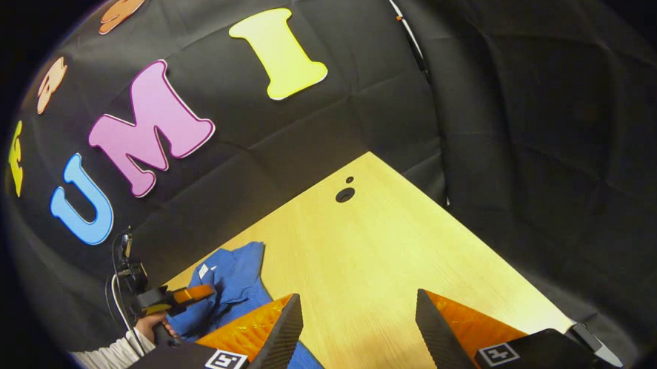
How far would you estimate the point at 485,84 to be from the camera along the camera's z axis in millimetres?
504

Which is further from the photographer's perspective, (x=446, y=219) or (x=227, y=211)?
(x=227, y=211)

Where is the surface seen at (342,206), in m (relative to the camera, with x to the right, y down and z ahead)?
(0.034, 0.061, 0.570)

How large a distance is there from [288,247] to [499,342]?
1.710 ft

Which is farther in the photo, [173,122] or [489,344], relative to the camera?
[173,122]

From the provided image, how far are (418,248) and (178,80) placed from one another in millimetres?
674

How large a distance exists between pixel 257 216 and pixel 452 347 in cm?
72.8

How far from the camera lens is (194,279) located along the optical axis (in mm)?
625

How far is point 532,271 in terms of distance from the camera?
0.67m

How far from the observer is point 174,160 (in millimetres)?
548

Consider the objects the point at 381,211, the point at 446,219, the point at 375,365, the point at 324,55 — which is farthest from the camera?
the point at 324,55

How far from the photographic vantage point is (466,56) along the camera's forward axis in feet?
1.61

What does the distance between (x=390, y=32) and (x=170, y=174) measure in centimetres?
77.5

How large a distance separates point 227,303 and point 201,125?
0.49 metres

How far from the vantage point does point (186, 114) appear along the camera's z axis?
501 millimetres

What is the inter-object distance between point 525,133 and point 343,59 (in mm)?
551

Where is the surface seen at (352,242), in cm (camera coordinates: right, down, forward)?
(4.5, 12.9, 44.7)

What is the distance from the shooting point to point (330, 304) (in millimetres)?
342

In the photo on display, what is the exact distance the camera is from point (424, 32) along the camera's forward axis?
52.3 cm

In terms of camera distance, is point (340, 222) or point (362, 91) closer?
point (340, 222)

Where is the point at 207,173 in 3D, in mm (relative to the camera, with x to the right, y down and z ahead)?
(-338, -41, 605)

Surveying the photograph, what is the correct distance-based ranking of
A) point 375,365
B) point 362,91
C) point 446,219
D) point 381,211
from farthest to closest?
1. point 362,91
2. point 381,211
3. point 446,219
4. point 375,365

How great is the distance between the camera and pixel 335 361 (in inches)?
9.63
